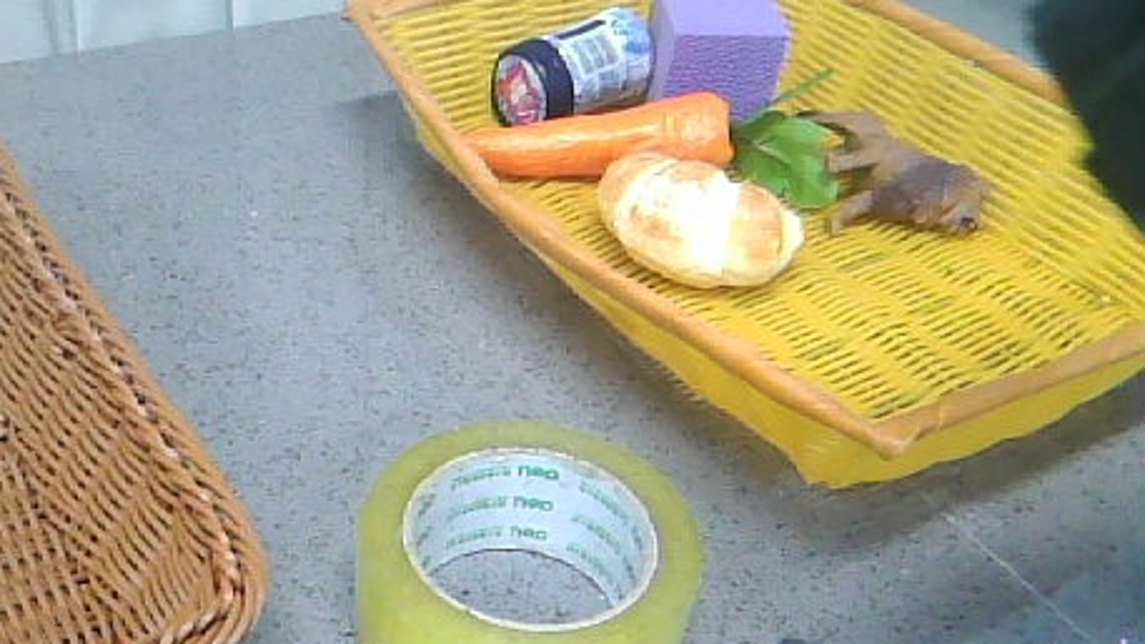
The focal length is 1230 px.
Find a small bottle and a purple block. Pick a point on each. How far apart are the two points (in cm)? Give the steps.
Small bottle: at (590, 66), depth ≈ 63.6 cm
Purple block: at (722, 36), depth ≈ 62.3 cm
Difference across the image ≈ 6.6 cm
Depth difference = 63.6 - 62.3 = 1.3 cm
Total distance = √(difference across the image² + depth difference²) = √(6.6² + 1.3²) = 6.7 cm
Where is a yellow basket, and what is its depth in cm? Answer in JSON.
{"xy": [905, 349], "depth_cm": 53.8}
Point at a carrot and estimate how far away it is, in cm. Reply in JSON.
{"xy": [690, 124], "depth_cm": 60.8}
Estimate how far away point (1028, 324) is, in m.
0.562
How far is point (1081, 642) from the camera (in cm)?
43.9
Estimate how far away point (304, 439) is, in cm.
48.8
